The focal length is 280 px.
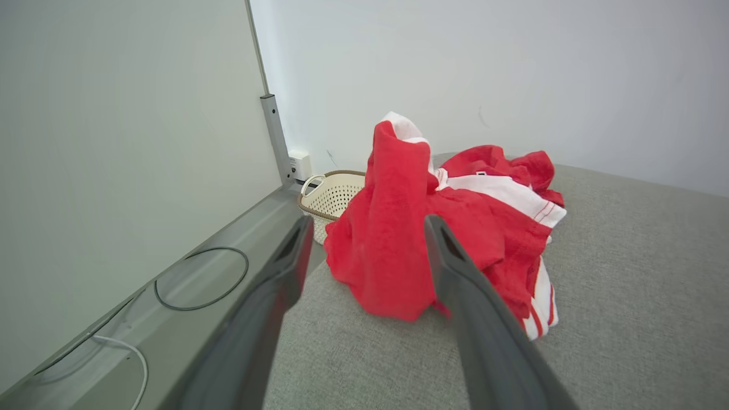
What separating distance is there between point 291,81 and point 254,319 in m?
0.835

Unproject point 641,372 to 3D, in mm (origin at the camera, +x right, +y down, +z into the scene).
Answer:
(165, 92, 150)

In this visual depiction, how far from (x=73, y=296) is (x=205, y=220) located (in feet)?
0.882

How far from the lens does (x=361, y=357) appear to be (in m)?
0.189

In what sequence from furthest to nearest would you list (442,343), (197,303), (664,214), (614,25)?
1. (197,303)
2. (614,25)
3. (664,214)
4. (442,343)

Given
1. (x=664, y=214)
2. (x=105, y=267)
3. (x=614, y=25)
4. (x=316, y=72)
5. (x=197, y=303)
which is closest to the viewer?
(x=664, y=214)

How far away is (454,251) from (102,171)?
0.604 meters

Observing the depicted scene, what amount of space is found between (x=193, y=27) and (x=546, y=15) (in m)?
0.665

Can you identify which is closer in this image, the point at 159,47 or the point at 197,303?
the point at 159,47

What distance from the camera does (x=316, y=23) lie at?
65.5cm

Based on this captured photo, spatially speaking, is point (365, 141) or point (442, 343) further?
point (365, 141)

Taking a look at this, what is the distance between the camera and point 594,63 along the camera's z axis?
44.6 cm

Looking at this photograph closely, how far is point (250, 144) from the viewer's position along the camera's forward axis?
0.721 meters

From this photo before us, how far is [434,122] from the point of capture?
0.633 metres

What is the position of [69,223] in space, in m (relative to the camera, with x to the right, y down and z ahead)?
(-0.480, 0.010, 0.424)

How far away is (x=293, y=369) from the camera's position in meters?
0.194

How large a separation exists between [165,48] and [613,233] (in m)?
0.729

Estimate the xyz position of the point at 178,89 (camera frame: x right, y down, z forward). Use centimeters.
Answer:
(-36.9, -25.7, 53.5)

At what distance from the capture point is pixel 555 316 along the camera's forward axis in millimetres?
180

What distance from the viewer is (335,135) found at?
781 millimetres

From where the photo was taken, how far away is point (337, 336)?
204 millimetres

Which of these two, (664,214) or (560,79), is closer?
(664,214)

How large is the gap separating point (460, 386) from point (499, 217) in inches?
4.49
